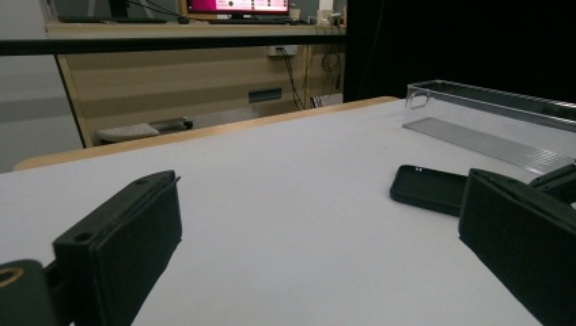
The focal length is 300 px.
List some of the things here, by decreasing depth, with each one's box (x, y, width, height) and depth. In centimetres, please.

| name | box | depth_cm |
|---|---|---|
| white power outlet | [268, 45, 30, 11] | 161.2 |
| clear plastic box | [403, 80, 173, 94] | 37.1 |
| black smartphone | [390, 164, 77, 53] | 32.5 |

